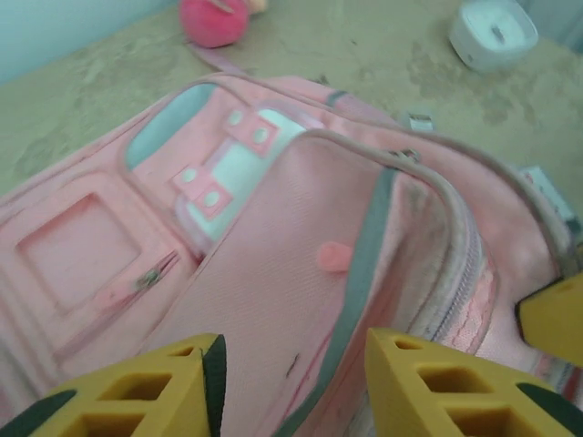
If the pink buckle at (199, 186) slid sideways at a constant speed, which way, right or left, would get it out of the photo sooner?
A) right B) left
B) left
With two side-by-side cameras at this spot, which would have the smaller pixel offset between views: the plush doll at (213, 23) or the pink buckle?
A) the plush doll B) the pink buckle
A) the plush doll
To hold on to the pink buckle for as long as possible while panning, which way should the camera go, right or left?
A) right B) left
B) left
